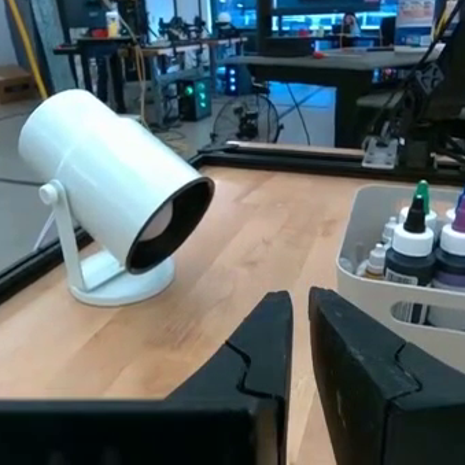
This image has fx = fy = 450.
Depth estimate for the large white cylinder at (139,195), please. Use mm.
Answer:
359 millimeters
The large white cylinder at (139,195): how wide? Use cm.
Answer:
10 centimeters
